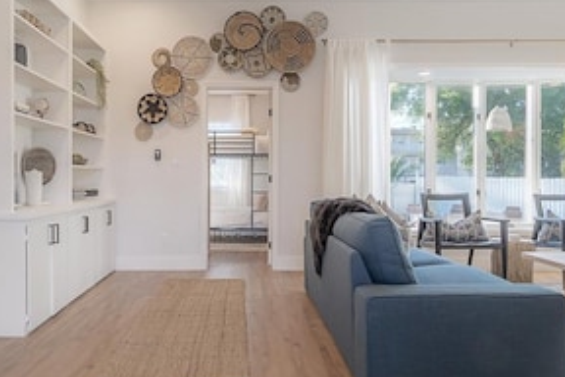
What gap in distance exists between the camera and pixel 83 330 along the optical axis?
3.28 meters

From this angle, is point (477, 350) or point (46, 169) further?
point (46, 169)

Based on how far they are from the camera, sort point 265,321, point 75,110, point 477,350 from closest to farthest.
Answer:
point 477,350 → point 265,321 → point 75,110

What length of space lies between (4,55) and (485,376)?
3.34m

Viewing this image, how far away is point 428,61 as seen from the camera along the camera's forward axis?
5.79 m

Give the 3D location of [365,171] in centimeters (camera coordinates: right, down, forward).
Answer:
(87, -19, 557)

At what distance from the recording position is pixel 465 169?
6197 mm

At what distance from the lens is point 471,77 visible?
20.1 feet

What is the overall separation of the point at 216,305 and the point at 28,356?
149 centimetres

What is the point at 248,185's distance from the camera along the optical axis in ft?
26.5

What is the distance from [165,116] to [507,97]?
13.2ft

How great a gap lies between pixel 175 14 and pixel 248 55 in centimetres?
94

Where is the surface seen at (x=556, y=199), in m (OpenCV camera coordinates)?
(2.96, 0.11, 5.80)

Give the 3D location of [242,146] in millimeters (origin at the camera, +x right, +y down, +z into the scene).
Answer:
(-693, -689, 8087)

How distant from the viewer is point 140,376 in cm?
255

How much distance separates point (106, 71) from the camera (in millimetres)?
5418

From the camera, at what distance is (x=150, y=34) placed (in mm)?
5447

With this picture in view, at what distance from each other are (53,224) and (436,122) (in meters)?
4.49

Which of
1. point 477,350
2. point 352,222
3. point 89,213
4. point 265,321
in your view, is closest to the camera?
point 477,350

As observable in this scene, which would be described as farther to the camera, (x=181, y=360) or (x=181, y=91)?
(x=181, y=91)

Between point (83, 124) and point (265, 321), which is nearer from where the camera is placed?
point (265, 321)

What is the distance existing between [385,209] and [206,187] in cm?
235

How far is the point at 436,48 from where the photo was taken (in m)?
5.77
